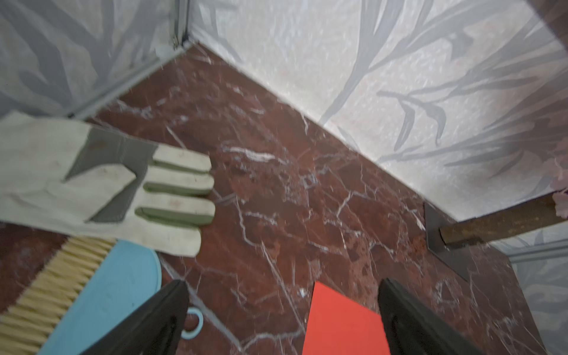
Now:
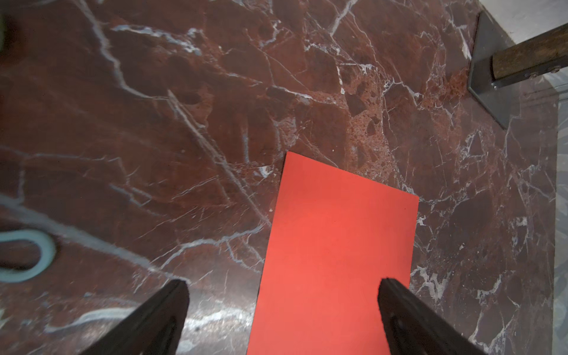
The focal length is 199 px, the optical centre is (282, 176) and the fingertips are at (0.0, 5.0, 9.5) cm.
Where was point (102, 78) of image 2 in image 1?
[238, 234]
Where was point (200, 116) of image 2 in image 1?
[273, 256]
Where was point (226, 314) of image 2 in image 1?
out of view
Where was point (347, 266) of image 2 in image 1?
out of view
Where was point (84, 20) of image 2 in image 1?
[236, 210]
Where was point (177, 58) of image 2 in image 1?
[267, 227]
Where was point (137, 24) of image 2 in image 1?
[254, 211]
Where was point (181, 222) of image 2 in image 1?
[258, 318]
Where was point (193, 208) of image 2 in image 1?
[265, 310]
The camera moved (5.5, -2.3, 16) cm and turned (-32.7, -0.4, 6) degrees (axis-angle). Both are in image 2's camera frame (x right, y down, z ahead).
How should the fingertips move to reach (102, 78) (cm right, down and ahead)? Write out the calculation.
Same point in image 1: (238, 234)
Lens distortion: small
Corrected for the turn = (238, 234) rotated by (32.7, 0.4, -6) degrees = (240, 122)
Shift in x = 240 - 102 = 138 px
Pixels from centre = 240 - 282 = -42 px
Depth = (focal length × move right - pixels from centre × move ahead) / shift = (199 × 5.5 - (-42) × 16) / 138 = (1094.5 - (-672)) / 138 = 1766.5 / 138 = 12.8 cm
Right of the camera ≈ -11.6 cm
Down from the camera ≈ -5.9 cm
From the fingertips = (right, down, depth) - fingertips = (-11.6, -5.9, 12.8) - (0.0, 5.0, 9.5) = (-11.6, -10.9, 3.3) cm
Between the fingers? no
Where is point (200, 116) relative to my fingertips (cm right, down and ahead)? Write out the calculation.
Same point in image 1: (273, 256)
Lens distortion: small
Corrected for the turn = (273, 256) rotated by (32.7, 0.4, -6) degrees = (277, 139)
Shift in x = 277 - 200 = 77 px
Pixels from centre = 277 - 282 = -5 px
Depth = (focal length × move right - pixels from centre × move ahead) / shift = (199 × 5.5 - (-5) × 16) / 77 = (1094.5 - (-80)) / 77 = 1174.5 / 77 = 15.3 cm
Right of the camera ≈ -6.3 cm
Down from the camera ≈ -4.3 cm
From the fingertips = (right, down, depth) - fingertips = (-6.3, -4.3, 15.3) - (0.0, 5.0, 9.5) = (-6.3, -9.3, 5.8) cm
Between the fingers? no
